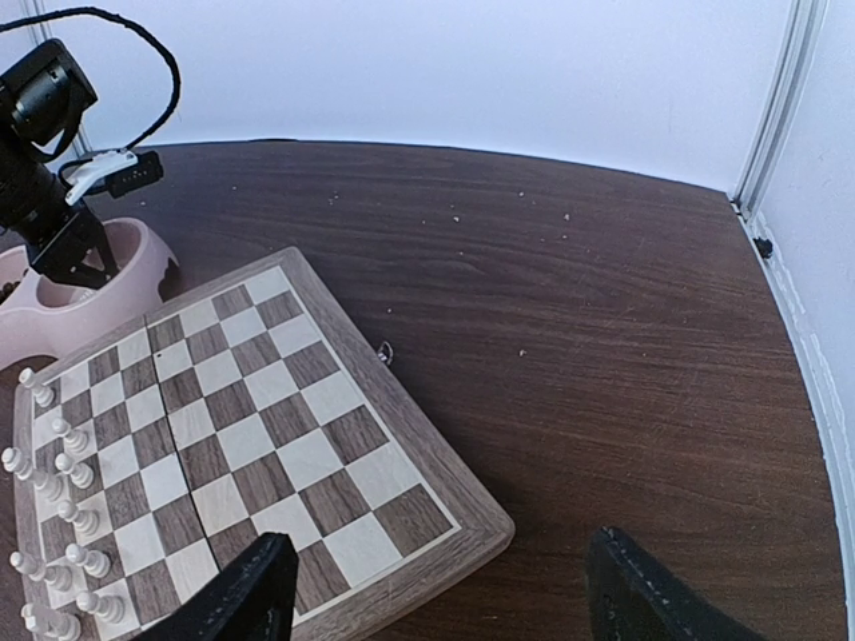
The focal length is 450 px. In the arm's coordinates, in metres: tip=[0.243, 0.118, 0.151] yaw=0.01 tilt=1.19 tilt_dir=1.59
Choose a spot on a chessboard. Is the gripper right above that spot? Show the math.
Chessboard: pixel (242, 414)
Spot straight below the gripper: (448, 623)
Offset right in the image: about -0.124 m
Offset up in the image: about 0.113 m
Image right, in the arm's axes = (cos(yaw), sin(yaw)) = (cos(0.01), sin(0.01)) = (1.000, 0.010)
Image up, in the arm's axes = (-sin(yaw), cos(yaw)) = (-0.010, 1.000)
Move = offset right * image right + offset up * image up = -0.124 * (1.000, 0.010) + 0.113 * (-0.010, 1.000) = (-0.125, 0.112) m
New position = tip + move = (0.243, 0.118) + (-0.125, 0.112) = (0.118, 0.230) m
Distance to move = sqrt((-0.125)^2 + 0.112^2) = 0.168 m
Lined up (within 0.02 m)? 0.168 >= 0.02, so no
